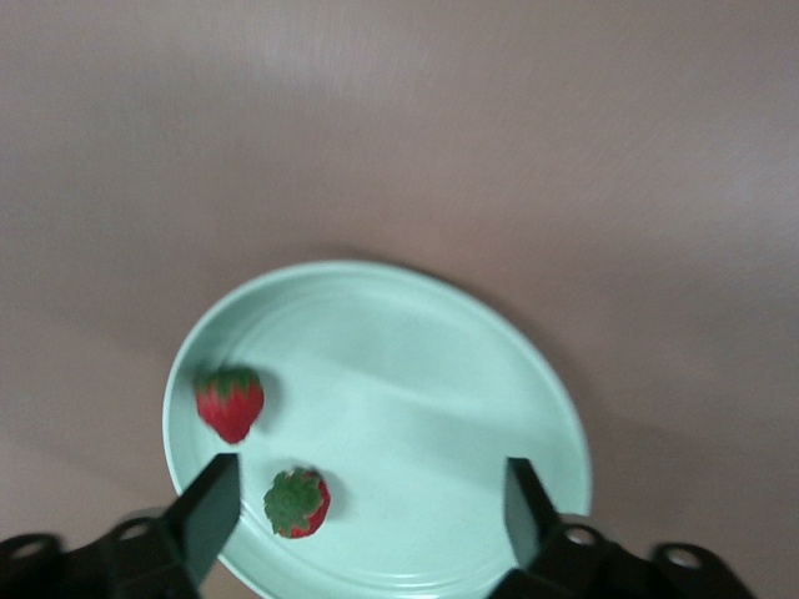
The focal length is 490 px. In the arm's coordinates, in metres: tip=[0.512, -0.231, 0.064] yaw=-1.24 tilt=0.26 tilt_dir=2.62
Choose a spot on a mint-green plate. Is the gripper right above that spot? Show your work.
Mint-green plate: at (403, 389)
Going straight down, the gripper lands at: (409, 400)
Gap right in the image ≈ -0.002 m
Gap up in the image ≈ 0.005 m
Image right, in the arm's axes = (cos(yaw), sin(yaw)) = (cos(-1.24), sin(-1.24)) = (0.325, -0.946)
Image up, in the arm's axes = (-sin(yaw), cos(yaw)) = (0.946, 0.325)
Move = gap right × image right + gap up × image up = -0.002 × (0.325, -0.946) + 0.005 × (0.946, 0.325) = (0.004, 0.004) m
Goal = tip + move = (0.512, -0.231) + (0.004, 0.004) = (0.516, -0.227) m
Length of the move = √(0.004² + 0.004²) = 0.006 m
Lined up (within 0.02 m)? 0.006 < 0.02, so yes
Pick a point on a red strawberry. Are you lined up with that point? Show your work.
Red strawberry: at (229, 396)
Going straight down, the gripper lands at: (409, 400)
Gap right in the image ≈ -0.084 m
Gap up in the image ≈ 0.004 m
Image right, in the arm's axes = (cos(yaw), sin(yaw)) = (cos(-1.24), sin(-1.24)) = (0.325, -0.946)
Image up, in the arm's axes = (-sin(yaw), cos(yaw)) = (0.946, 0.325)
Move = gap right × image right + gap up × image up = -0.084 × (0.325, -0.946) + 0.004 × (0.946, 0.325) = (-0.024, 0.081) m
Goal = tip + move = (0.512, -0.231) + (-0.024, 0.081) = (0.488, -0.150) m
Length of the move = √((-0.024)² + 0.081²) = 0.084 m
Lined up (within 0.02 m)? 0.084 ≥ 0.02, so no
